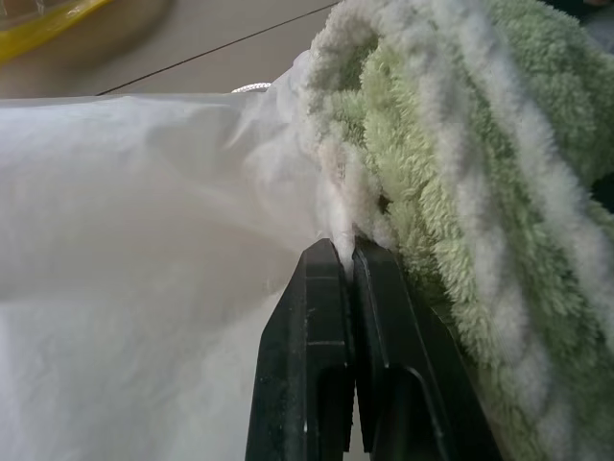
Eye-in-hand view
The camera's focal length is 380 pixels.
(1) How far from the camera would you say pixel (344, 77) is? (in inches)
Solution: Its depth is about 3.8 inches.
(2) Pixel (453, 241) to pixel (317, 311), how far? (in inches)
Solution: It's about 1.2 inches.
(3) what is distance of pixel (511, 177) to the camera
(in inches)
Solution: Around 2.9 inches.
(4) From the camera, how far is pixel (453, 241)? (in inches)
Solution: Looks like 2.9 inches.
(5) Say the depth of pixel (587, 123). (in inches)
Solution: 3.2 inches or so.
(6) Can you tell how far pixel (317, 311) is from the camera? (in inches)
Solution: Approximately 2.6 inches.
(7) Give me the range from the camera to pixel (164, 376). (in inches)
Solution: Estimated at 3.6 inches.
